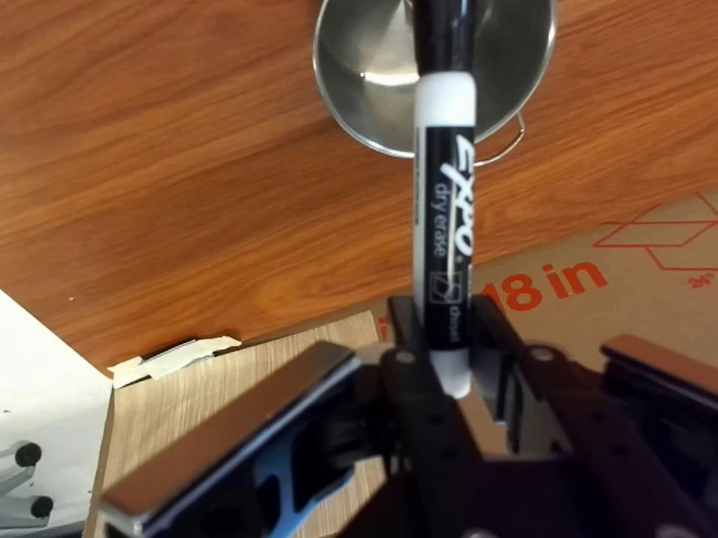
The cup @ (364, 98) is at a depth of 26cm.
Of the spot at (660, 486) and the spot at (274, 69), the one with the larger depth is the spot at (274, 69).
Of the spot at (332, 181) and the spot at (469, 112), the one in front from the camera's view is the spot at (469, 112).
